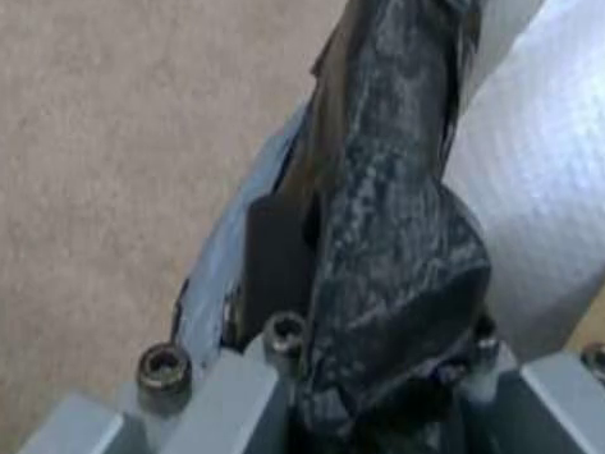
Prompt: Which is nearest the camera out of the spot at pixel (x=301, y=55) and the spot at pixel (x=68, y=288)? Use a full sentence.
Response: When the spot at pixel (x=301, y=55) and the spot at pixel (x=68, y=288) are compared by distance to the camera, the closer is the spot at pixel (x=68, y=288).

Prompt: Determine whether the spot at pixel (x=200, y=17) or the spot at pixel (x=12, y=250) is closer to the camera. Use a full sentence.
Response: Out of the spot at pixel (x=200, y=17) and the spot at pixel (x=12, y=250), closest to the camera is the spot at pixel (x=12, y=250).

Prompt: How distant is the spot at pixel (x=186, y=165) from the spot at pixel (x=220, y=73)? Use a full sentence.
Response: Measured in 3D, the distance from the spot at pixel (x=220, y=73) to the spot at pixel (x=186, y=165) is 14 centimeters.

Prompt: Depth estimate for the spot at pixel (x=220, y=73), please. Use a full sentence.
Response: Measured from the camera, the spot at pixel (x=220, y=73) is 79 centimeters away.

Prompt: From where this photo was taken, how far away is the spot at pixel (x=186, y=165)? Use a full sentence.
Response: The depth of the spot at pixel (x=186, y=165) is 70 centimeters.

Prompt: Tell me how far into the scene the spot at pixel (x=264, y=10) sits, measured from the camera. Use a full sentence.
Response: The spot at pixel (x=264, y=10) is at a depth of 89 centimeters.

